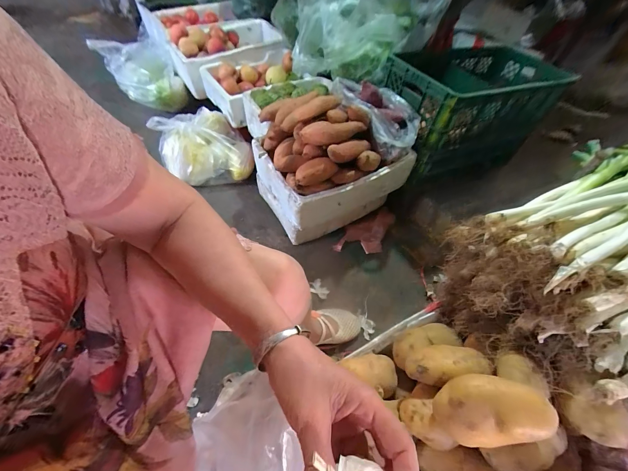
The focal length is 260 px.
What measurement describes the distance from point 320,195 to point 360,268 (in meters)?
0.333

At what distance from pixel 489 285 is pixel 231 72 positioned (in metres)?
1.274

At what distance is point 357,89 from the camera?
0.910m

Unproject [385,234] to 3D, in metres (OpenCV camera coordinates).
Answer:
(0.284, -0.002, 1.048)

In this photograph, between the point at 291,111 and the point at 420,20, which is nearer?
the point at 291,111

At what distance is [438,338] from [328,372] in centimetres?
33.3

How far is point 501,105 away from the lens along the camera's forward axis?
826mm

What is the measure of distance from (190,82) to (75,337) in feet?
4.184

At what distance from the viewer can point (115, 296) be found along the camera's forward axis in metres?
0.318

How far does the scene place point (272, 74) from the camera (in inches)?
47.11

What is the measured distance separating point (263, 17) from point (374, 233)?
4.510 ft

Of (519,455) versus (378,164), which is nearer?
(519,455)

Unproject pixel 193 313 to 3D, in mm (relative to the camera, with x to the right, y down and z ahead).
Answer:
(-151, 98, 332)

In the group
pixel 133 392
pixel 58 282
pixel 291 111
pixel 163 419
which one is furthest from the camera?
pixel 291 111

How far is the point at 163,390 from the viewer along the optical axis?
1.125 feet

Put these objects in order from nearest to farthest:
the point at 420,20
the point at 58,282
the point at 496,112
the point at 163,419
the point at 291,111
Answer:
the point at 58,282 → the point at 163,419 → the point at 291,111 → the point at 496,112 → the point at 420,20

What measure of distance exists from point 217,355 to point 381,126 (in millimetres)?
791

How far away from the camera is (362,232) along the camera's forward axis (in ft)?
3.309

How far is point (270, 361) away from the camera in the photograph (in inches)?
8.98

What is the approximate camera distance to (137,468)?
307 millimetres

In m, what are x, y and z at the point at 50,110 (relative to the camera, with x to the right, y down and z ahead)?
(-0.177, -0.084, 0.178)

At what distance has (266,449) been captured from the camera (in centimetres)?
34.8
